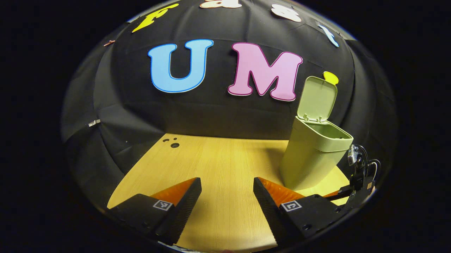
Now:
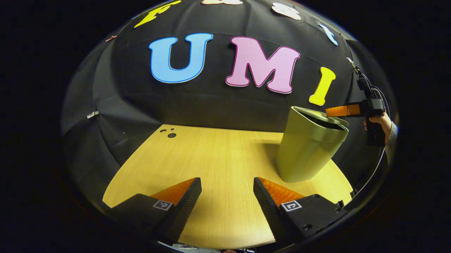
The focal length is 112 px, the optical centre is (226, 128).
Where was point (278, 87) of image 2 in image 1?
[282, 95]
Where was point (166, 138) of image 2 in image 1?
[169, 147]
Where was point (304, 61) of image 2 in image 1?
[307, 66]
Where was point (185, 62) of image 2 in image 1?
[186, 70]
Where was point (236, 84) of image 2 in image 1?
[239, 93]
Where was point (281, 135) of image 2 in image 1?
[286, 143]
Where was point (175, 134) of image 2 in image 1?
[178, 144]
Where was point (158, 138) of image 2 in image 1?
[161, 147]
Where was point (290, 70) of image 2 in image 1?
[293, 76]
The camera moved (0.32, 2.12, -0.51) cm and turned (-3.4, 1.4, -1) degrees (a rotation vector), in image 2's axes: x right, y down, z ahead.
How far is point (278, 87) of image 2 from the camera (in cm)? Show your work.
Match in image 1: (282, 95)
Lens distortion: too large to triangulate
Estimated depth: about 48.2 cm
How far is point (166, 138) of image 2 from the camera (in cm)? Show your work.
Match in image 1: (169, 147)
Lens distortion: too large to triangulate
Estimated depth: about 56.7 cm
